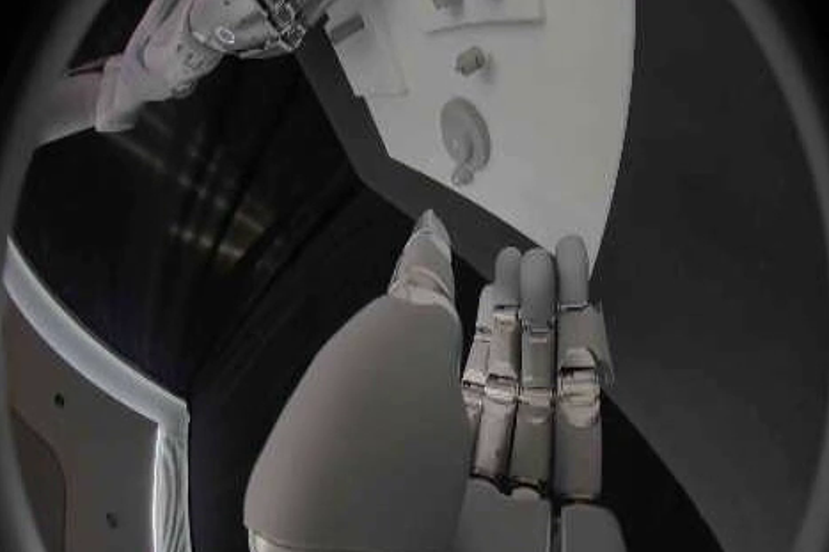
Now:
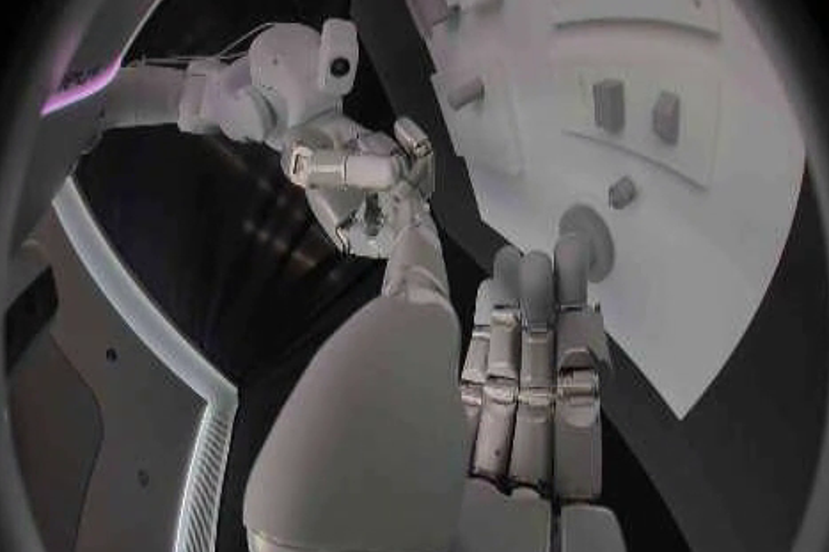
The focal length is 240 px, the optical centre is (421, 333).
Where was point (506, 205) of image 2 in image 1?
[402, 130]
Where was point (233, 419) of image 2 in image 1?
[187, 435]
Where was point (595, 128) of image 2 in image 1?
[445, 18]
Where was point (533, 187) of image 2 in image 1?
[416, 100]
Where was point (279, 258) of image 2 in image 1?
[206, 256]
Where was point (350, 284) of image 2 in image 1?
[279, 270]
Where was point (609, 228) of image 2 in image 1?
[478, 105]
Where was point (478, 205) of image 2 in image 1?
[383, 140]
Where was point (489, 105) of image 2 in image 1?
[369, 36]
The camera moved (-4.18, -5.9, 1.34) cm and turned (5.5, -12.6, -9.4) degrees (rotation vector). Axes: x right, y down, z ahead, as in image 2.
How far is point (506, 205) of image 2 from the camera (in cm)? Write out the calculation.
Same point in image 1: (402, 130)
Lens distortion: too large to triangulate
Depth ≈ 30.7 cm
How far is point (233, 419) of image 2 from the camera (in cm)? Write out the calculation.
Same point in image 1: (187, 435)
Lens distortion: too large to triangulate
Depth ≈ 148.0 cm
